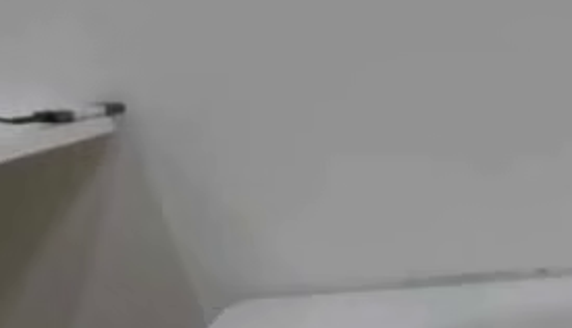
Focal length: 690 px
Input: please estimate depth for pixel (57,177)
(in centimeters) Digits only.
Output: 80.7
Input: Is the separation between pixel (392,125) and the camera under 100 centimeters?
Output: yes
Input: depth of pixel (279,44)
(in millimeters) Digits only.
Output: 694
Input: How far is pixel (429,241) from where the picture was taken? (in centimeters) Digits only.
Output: 68.6
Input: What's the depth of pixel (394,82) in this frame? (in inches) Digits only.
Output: 26.1
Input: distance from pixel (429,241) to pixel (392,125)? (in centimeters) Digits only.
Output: 12.5
